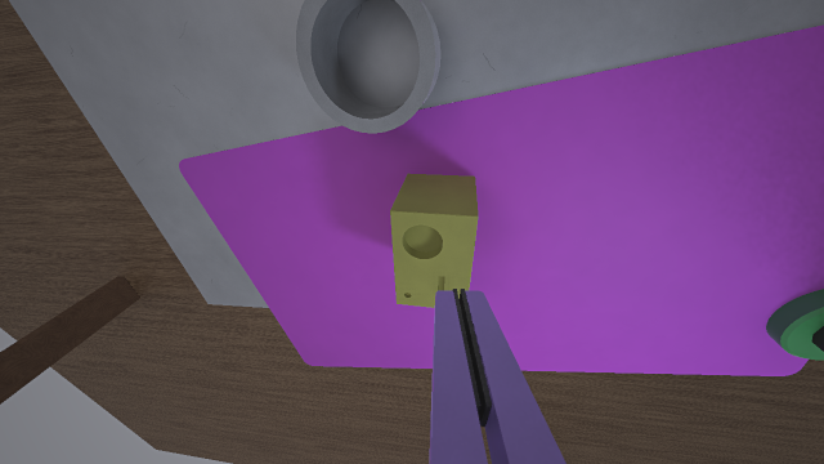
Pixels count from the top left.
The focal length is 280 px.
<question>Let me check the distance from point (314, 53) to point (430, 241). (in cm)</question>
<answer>16.3 centimetres</answer>
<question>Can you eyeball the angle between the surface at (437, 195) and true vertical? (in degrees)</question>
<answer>0 degrees</answer>
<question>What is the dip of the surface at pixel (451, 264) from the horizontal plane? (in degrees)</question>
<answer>0 degrees</answer>
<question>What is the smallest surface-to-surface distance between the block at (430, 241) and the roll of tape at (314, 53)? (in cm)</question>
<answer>5.1 centimetres</answer>
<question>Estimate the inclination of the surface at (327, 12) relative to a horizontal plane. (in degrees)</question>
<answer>89 degrees</answer>
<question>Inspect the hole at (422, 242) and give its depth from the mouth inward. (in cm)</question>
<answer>1.0 centimetres</answer>
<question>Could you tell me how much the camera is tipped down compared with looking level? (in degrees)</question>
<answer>56 degrees</answer>
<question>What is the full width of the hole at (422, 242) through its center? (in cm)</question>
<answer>3.3 centimetres</answer>
